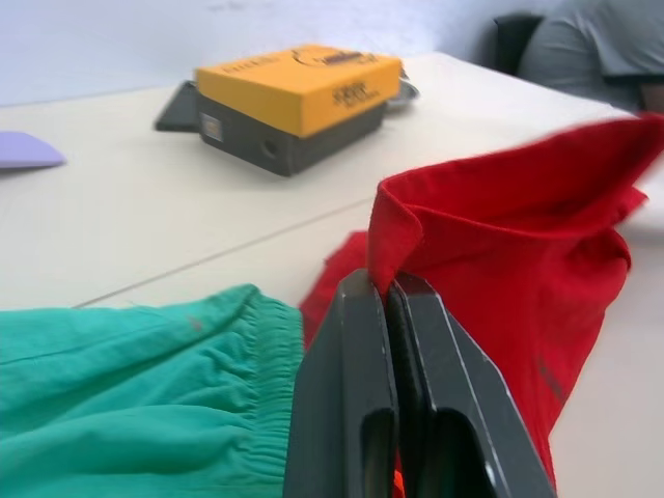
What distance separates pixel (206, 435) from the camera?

Pixel (206, 435) sits about 145 mm away.

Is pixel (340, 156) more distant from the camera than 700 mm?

no

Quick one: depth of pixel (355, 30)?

That's 711 mm.

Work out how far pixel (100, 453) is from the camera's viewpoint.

Looks like 139 mm.

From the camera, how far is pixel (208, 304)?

I'd estimate 195 mm.

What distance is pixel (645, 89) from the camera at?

It's about 858 mm away.

